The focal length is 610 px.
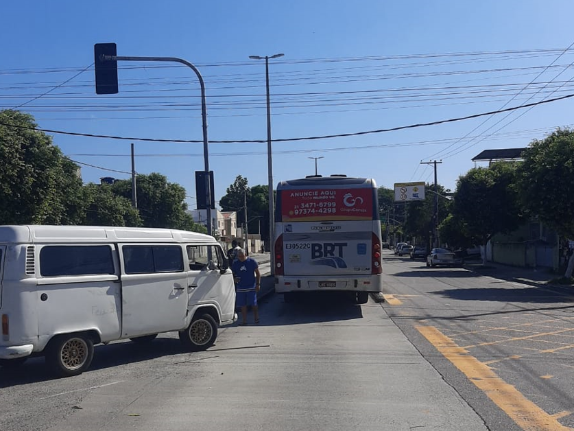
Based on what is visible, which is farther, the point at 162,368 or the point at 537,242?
the point at 537,242

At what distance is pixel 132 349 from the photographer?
1075 cm

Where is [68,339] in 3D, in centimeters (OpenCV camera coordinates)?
(-304, 172, 850)

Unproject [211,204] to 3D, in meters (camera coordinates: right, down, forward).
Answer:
(-2.24, -0.31, 18.09)

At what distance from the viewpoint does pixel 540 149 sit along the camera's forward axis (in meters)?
24.6

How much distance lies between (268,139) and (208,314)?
65.0 feet

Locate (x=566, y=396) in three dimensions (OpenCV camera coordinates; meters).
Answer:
(3.31, 2.14, 7.23)

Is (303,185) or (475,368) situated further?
(303,185)

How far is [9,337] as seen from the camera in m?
7.83

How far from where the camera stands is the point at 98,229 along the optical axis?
9184 mm

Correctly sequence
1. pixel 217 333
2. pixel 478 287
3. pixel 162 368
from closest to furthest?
1. pixel 162 368
2. pixel 217 333
3. pixel 478 287

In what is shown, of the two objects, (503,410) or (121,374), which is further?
(121,374)

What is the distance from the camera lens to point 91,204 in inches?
1671

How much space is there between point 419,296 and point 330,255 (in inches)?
247

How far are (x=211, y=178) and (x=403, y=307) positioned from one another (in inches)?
265

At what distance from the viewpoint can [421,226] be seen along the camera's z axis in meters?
71.0

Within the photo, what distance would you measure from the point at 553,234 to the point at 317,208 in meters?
24.9

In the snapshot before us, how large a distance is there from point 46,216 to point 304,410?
70.3 feet

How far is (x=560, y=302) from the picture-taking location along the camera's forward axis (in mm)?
18721

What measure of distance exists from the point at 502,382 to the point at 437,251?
119ft

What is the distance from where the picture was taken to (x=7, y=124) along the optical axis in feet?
70.1

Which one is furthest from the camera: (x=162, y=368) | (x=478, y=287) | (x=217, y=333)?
(x=478, y=287)

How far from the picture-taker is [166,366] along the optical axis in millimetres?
9290
